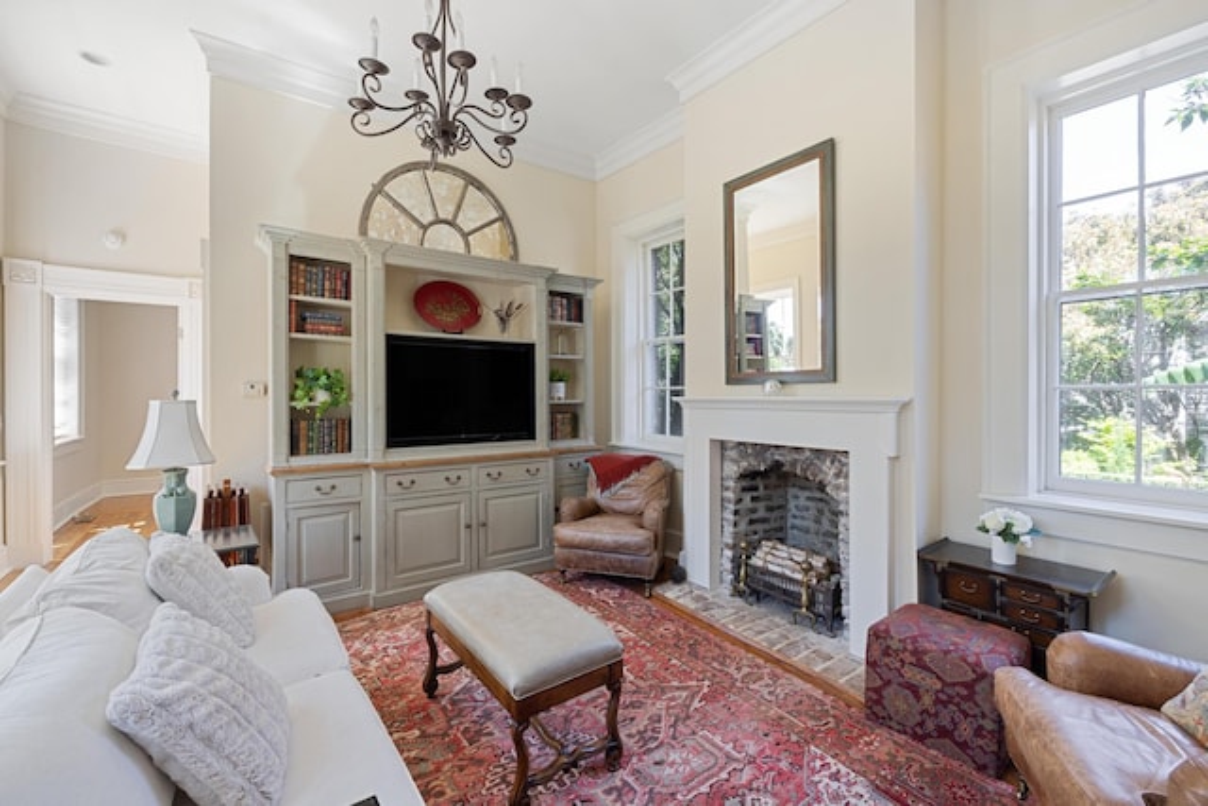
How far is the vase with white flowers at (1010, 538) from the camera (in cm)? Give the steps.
Edge pixels: (989, 509), (1014, 564)
Real span ≈ 26.0 cm
Apparent span = √((1014 − 989)² + (564 − 509)²) = 60 px
Focal length ≈ 520 px
Distance = focal length × real span / apparent span = 520 × 26.0 / 60 = 225.3 cm
